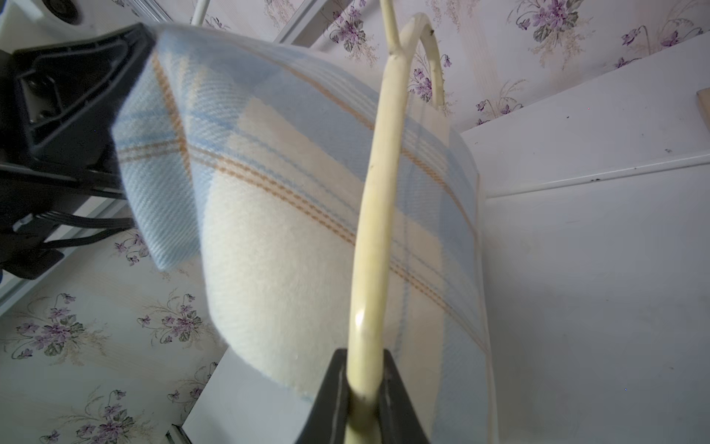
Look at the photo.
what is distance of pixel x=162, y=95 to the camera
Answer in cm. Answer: Close to 12.1cm.
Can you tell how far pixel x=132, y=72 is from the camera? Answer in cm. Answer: It's roughly 13.0cm from the lens.
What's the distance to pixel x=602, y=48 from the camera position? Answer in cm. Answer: 42.6cm from the camera.
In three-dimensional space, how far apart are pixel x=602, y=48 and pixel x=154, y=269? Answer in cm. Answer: Around 101.5cm, point to point.
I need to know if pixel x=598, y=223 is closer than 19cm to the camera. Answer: No
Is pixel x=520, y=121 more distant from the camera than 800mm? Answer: No
